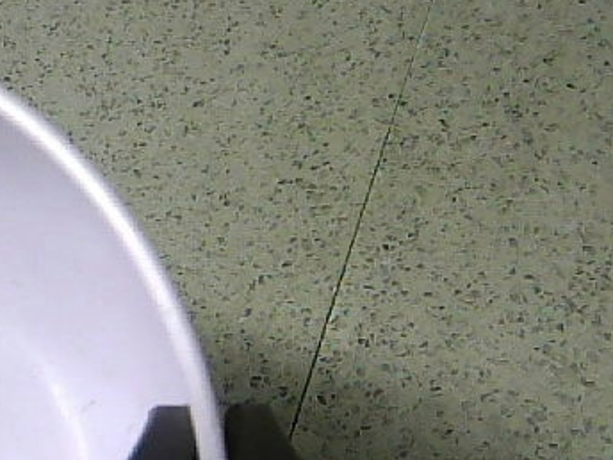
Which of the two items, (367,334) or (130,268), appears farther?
(367,334)

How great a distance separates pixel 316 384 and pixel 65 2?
0.679ft

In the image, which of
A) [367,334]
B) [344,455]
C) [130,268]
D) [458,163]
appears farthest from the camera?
[458,163]

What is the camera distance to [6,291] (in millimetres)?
150

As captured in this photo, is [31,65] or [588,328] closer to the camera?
[588,328]

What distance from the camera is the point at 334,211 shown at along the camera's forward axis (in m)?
0.329

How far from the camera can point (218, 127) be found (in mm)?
350

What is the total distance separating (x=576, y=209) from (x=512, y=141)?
35 millimetres

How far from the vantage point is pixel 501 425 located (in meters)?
0.289

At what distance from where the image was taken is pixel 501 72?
1.175 ft

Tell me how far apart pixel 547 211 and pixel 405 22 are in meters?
0.102

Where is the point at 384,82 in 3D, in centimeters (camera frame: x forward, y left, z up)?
(35.8, -3.0, 5.8)

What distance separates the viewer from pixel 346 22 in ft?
1.227

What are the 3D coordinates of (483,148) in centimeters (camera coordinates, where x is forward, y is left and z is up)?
(34.0, -6.6, 3.0)

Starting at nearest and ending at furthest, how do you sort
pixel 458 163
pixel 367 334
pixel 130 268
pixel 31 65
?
pixel 130 268, pixel 367 334, pixel 458 163, pixel 31 65

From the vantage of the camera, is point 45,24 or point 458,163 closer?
point 458,163

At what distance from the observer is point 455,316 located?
1.008ft

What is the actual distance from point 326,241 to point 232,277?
37mm

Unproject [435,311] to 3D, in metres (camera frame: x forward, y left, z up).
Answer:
(0.309, -0.044, -0.028)

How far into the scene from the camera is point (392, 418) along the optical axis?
291 mm

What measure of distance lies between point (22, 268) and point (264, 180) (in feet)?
0.641

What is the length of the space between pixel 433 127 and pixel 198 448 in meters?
0.260

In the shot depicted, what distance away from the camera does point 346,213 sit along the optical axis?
32.9 cm
